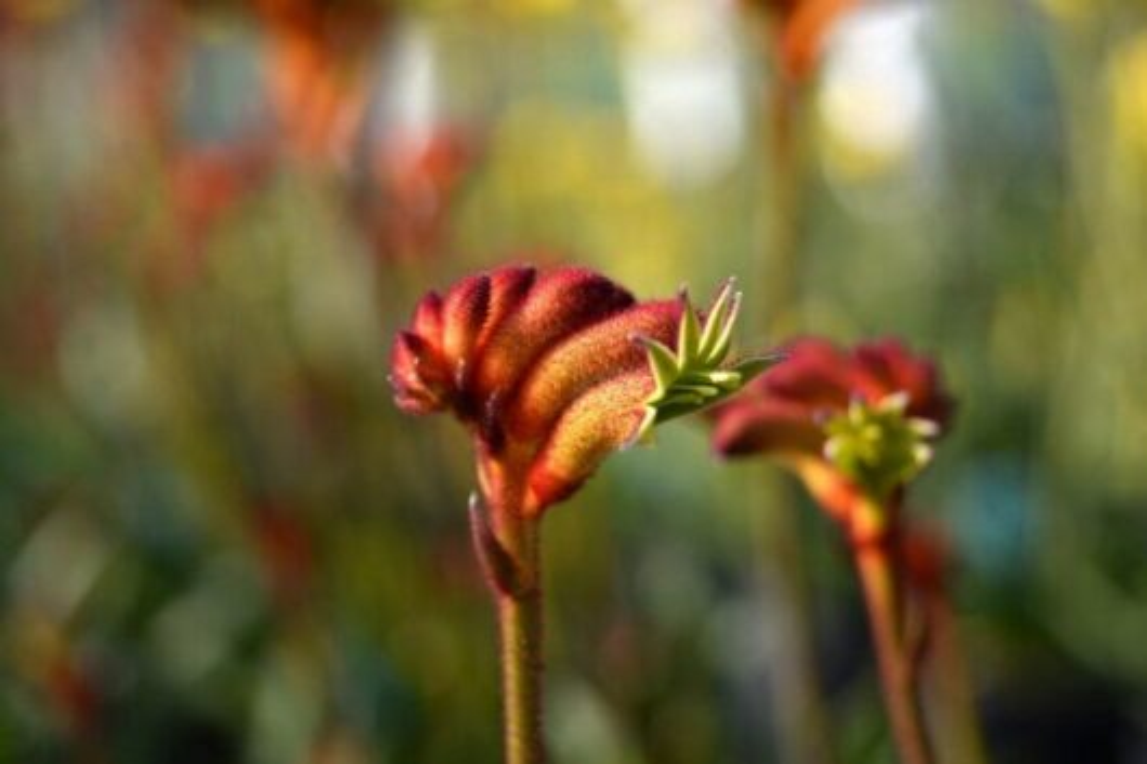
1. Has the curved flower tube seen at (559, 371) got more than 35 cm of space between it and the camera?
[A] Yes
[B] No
A
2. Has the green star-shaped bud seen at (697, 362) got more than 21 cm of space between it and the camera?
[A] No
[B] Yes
B
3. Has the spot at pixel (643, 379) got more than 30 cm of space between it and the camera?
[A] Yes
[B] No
A
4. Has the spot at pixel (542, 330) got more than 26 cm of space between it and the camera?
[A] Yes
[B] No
A
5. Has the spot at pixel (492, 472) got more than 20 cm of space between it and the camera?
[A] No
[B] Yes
B
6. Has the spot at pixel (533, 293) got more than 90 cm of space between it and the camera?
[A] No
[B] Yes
A
